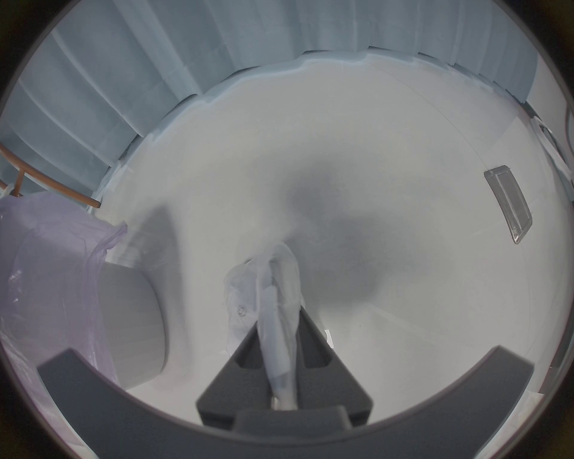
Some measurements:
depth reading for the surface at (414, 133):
15 cm.
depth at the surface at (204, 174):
21 cm.
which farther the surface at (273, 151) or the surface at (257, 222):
The surface at (273, 151).
